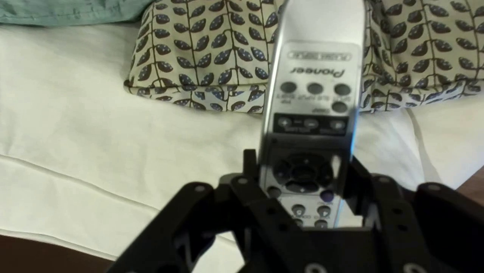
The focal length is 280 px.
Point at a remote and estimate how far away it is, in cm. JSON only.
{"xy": [315, 80], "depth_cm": 13.2}
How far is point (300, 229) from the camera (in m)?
0.087
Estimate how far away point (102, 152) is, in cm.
32.0
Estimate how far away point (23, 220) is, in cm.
35.5
